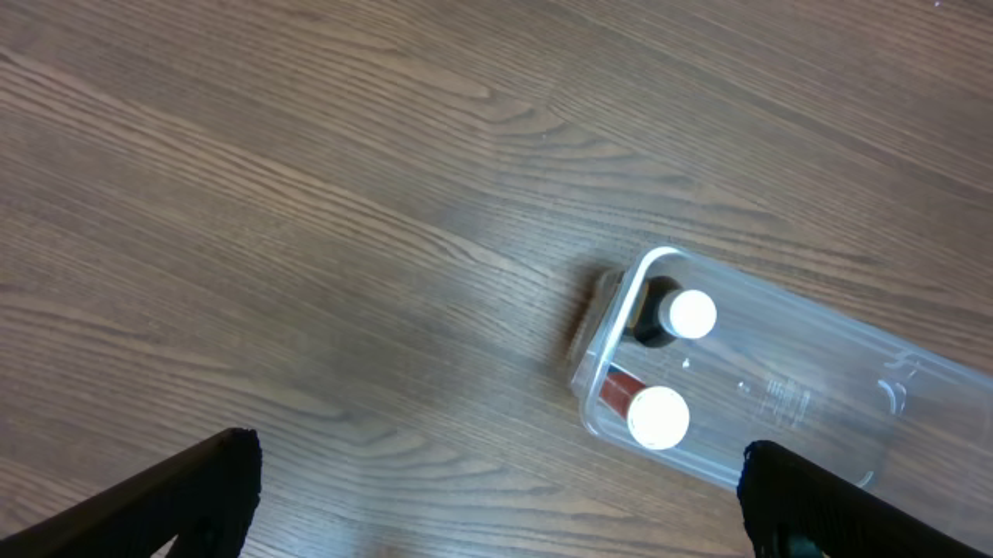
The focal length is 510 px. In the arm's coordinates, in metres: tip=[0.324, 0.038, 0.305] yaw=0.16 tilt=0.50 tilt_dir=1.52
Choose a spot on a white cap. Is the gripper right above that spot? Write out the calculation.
White cap: pixel (657, 411)
Where the gripper would land: (452, 332)
Error right in the image ≈ 0.108 m
Error up in the image ≈ -0.032 m
Image right, in the arm's axes = (cos(yaw), sin(yaw)) = (cos(0.16), sin(0.16)) = (0.987, 0.159)
Image up, in the arm's axes = (-sin(yaw), cos(yaw)) = (-0.159, 0.987)
Move = error right × image right + error up × image up = 0.108 × (0.987, 0.159) + (-0.032) × (-0.159, 0.987) = (0.112, -0.014) m
Target = tip + move = (0.324, 0.038) + (0.112, -0.014) = (0.436, 0.024) m
Distance to move = √(0.112² + (-0.014)²) = 0.113 m
Lined up (within 0.02 m)? 0.113 ≥ 0.02, so no
